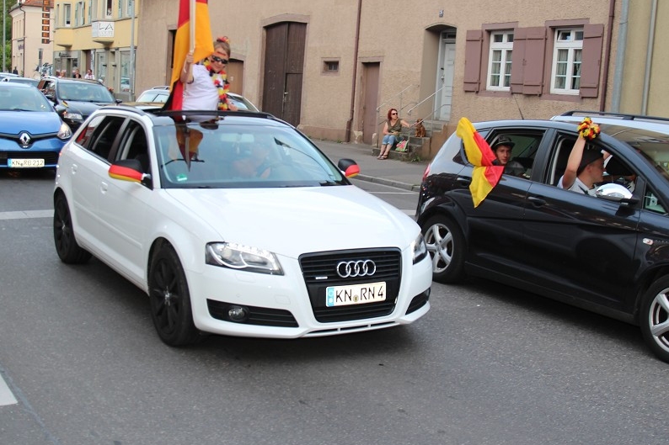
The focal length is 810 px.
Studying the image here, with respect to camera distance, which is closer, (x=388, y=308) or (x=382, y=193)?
(x=388, y=308)

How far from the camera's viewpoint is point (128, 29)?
150ft

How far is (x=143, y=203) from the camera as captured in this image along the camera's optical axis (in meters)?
5.84

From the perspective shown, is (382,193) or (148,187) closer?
(148,187)

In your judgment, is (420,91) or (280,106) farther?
(280,106)

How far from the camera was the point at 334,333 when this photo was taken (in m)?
5.09

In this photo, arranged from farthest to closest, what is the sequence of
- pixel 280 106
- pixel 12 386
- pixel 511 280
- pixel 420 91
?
1. pixel 280 106
2. pixel 420 91
3. pixel 511 280
4. pixel 12 386

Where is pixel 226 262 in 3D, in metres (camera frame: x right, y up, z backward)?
(-0.66, -0.25, -4.97)

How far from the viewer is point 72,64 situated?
197 ft

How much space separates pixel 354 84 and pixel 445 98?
12.6 feet

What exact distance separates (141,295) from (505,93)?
14.9 m

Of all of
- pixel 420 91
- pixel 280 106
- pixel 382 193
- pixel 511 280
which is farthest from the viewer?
pixel 280 106

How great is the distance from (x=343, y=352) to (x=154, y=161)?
1.99 m

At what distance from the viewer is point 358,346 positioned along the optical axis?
566 centimetres

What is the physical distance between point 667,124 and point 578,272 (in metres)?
1.89

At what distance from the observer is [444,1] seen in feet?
71.6

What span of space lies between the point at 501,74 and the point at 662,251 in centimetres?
1542

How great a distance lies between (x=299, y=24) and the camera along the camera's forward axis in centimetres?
2876

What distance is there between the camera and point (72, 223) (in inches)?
294

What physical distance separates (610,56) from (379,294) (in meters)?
13.9

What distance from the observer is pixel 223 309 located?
196 inches

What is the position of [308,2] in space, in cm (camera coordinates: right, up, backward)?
(-89, 765, -2792)

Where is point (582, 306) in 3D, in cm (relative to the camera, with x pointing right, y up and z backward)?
(192, -65, -629)
